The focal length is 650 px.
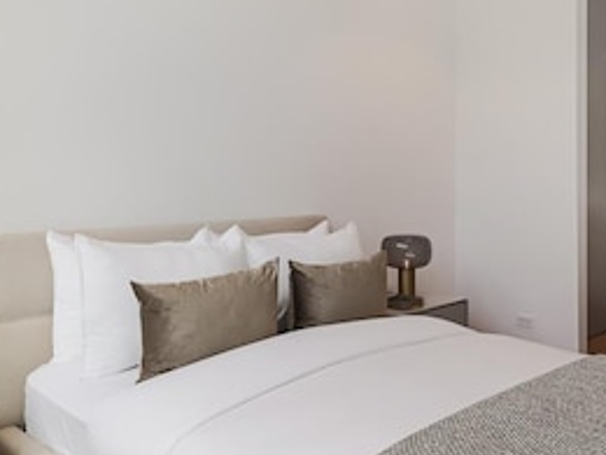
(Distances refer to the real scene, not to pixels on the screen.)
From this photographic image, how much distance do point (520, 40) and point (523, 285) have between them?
1.54 metres

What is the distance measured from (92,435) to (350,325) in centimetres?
96

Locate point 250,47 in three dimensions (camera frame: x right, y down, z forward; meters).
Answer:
(-0.24, -0.88, 3.18)

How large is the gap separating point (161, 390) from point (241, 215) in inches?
53.3

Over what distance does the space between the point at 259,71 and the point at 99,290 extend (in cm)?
142

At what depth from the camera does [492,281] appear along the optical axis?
415 cm

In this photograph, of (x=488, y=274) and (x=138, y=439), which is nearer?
(x=138, y=439)

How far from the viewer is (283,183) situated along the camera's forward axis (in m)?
3.36

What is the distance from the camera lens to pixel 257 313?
7.76 ft

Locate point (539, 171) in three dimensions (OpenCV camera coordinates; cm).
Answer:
(147, -35, 382)

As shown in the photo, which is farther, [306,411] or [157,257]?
[157,257]

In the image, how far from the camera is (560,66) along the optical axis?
3.66 metres

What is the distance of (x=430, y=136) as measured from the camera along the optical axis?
13.6 feet

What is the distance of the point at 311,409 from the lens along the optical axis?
1774 millimetres

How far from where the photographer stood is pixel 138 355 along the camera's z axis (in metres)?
2.35

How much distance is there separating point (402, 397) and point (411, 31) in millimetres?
2768

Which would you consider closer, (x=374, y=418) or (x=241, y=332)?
(x=374, y=418)

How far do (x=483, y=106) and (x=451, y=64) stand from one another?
0.38 metres

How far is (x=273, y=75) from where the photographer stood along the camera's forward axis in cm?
329

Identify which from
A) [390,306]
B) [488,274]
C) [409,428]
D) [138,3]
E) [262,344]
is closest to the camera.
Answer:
[409,428]

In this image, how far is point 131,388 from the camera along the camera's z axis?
2.08 metres

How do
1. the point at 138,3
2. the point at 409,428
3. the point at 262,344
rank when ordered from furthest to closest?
the point at 138,3, the point at 262,344, the point at 409,428

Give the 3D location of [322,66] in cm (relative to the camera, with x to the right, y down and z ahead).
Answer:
(13, -88, 350)
